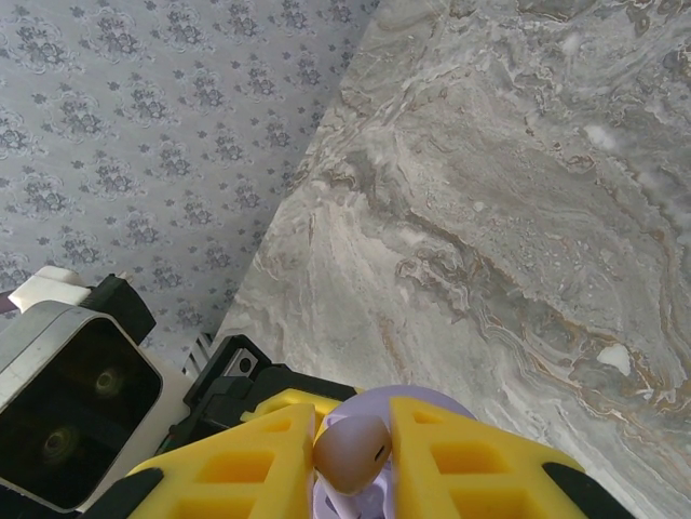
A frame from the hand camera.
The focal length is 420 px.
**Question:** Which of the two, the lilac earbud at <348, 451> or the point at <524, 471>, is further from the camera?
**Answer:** The lilac earbud at <348, 451> is further away.

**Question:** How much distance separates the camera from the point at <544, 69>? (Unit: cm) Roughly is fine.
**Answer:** The camera is 40 cm from the point at <544, 69>.

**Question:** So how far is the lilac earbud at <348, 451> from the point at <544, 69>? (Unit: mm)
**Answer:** They're about 431 mm apart.

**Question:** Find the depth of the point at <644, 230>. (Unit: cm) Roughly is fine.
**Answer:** Around 30 cm.

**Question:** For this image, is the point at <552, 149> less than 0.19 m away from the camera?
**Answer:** No.

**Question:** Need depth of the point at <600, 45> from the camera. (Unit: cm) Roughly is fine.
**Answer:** Somewhere near 37 cm.

